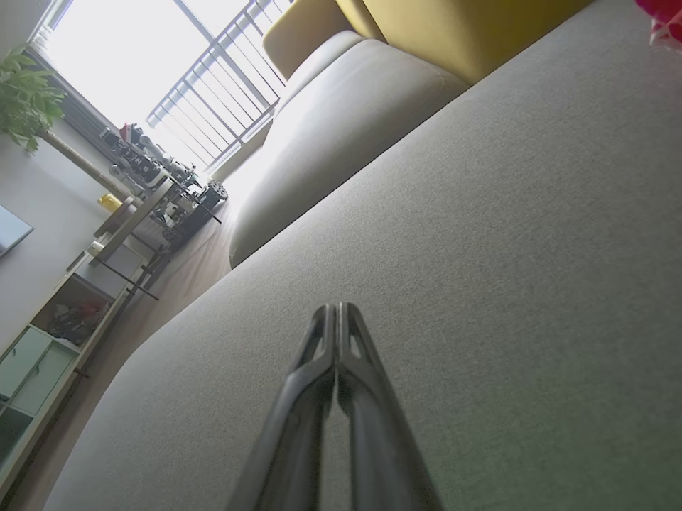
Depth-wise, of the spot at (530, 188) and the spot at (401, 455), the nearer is the spot at (401, 455).
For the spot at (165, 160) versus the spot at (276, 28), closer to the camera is the spot at (276, 28).
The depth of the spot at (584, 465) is 126 mm.
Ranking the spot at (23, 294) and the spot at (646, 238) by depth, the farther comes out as the spot at (23, 294).
